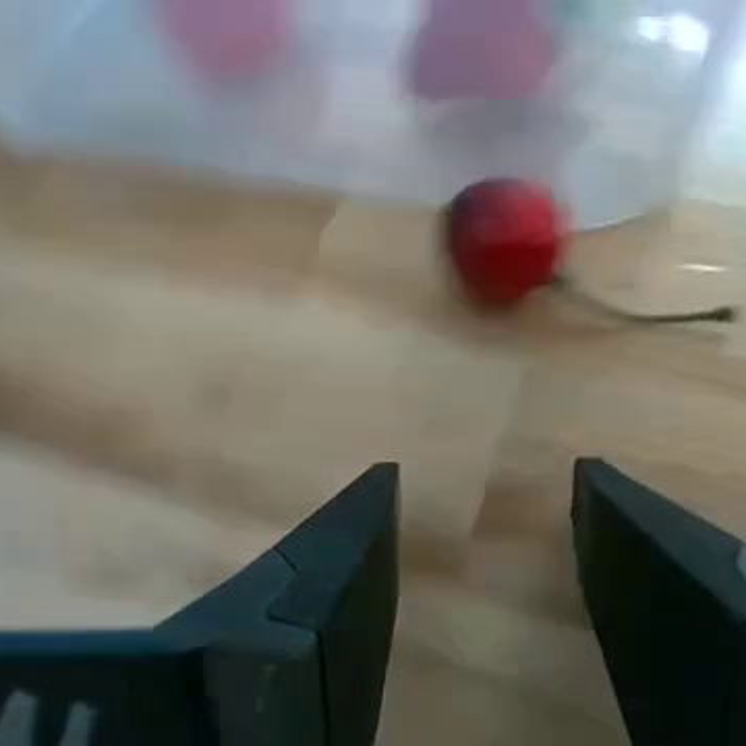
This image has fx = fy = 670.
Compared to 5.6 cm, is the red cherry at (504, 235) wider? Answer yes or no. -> No.
